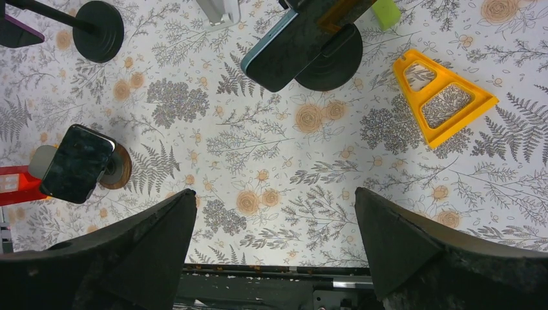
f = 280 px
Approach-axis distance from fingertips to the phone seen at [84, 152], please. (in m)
0.214 meters
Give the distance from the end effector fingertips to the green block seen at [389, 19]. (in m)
0.334 meters
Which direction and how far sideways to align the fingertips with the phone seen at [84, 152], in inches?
left: 12.2 inches
